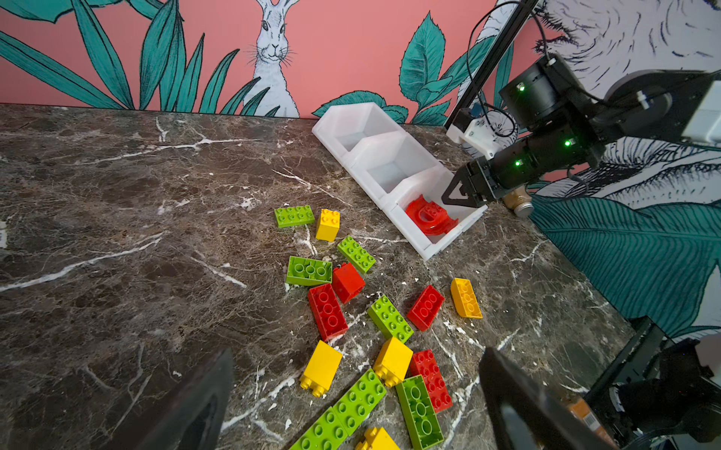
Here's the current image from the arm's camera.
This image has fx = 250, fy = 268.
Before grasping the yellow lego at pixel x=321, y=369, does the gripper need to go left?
yes

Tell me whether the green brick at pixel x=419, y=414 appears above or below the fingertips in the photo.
below

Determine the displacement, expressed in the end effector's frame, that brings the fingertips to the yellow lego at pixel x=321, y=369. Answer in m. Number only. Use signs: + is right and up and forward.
(-0.033, -0.183, 0.121)

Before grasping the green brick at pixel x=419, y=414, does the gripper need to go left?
no

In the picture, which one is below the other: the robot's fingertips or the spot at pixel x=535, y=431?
the spot at pixel x=535, y=431

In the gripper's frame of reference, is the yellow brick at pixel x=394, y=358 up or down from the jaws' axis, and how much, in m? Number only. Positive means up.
-0.204

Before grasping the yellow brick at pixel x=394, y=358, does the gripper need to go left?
no

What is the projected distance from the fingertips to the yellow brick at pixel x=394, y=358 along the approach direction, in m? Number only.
0.147

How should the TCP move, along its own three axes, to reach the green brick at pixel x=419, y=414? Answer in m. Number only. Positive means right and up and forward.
(0.079, -0.239, 0.105)

